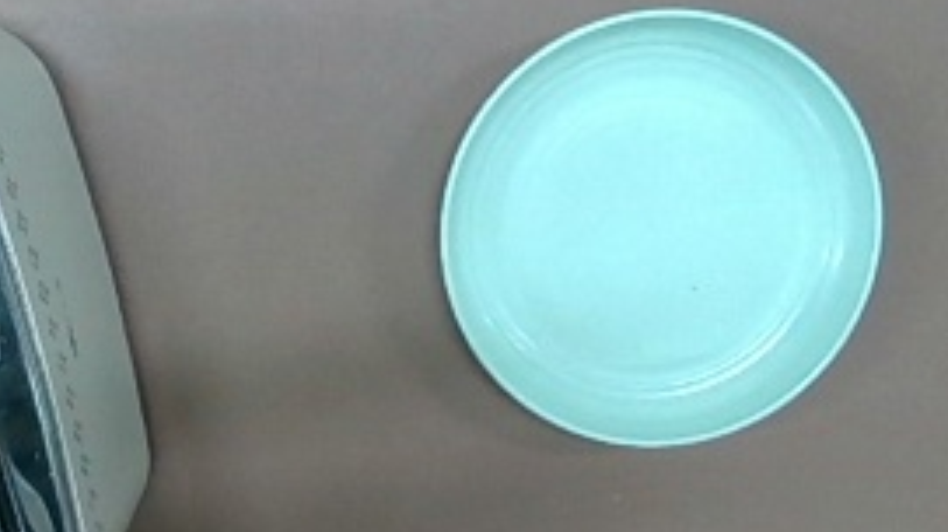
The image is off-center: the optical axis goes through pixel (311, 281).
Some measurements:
Q: From the gripper camera's point of view, where exactly is the toaster? Please answer with x, y, z in cm using the axes x right, y down, z forward.
A: [-9.7, 0.8, 48.9]
